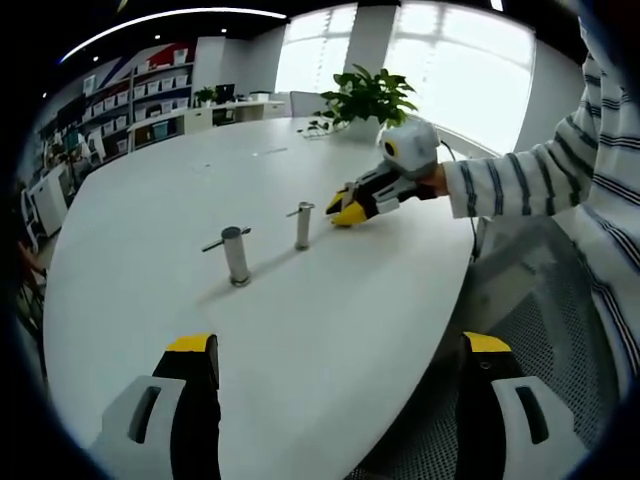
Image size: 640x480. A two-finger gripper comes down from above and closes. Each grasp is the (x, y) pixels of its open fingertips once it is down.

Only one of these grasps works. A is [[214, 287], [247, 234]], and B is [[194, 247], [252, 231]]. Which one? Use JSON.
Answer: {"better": "A", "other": "misses"}

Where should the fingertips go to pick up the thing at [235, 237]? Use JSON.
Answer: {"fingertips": [[198, 268], [262, 246]]}

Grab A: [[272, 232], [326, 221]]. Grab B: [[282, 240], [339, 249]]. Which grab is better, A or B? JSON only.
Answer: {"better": "A", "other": "misses"}

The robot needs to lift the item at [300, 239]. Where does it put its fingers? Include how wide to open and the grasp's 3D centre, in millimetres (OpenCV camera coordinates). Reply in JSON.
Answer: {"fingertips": [[276, 221], [327, 230]], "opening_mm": 65, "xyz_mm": [-41, -24, 257]}

